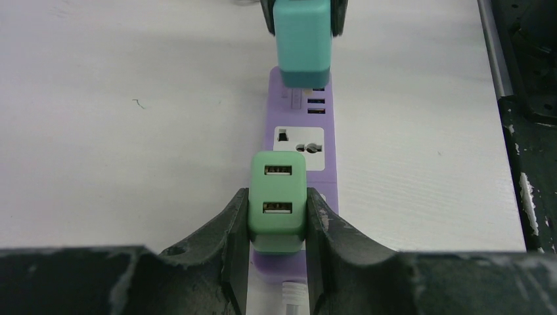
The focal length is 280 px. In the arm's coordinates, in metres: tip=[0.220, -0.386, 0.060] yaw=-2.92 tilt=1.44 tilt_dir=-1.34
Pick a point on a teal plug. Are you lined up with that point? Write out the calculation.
Teal plug: pixel (302, 16)
Spot straight below the gripper: (279, 193)
Gap right in the image ~ 0.014 m
Gap up in the image ~ 0.055 m
Image right, in the arm's axes = (cos(yaw), sin(yaw)) = (cos(-2.92), sin(-2.92)) = (-0.976, -0.220)
Image up, in the arm's axes = (-sin(yaw), cos(yaw)) = (0.220, -0.976)
Move = gap right * image right + gap up * image up = 0.014 * (-0.976, -0.220) + 0.055 * (0.220, -0.976) = (-0.002, -0.057) m
Target = tip + move = (0.220, -0.386) + (-0.002, -0.057) = (0.218, -0.443) m
Length of the move = sqrt((-0.002)**2 + (-0.057)**2) = 0.057 m
Lined up (within 0.02 m)? 0.057 >= 0.02, so no
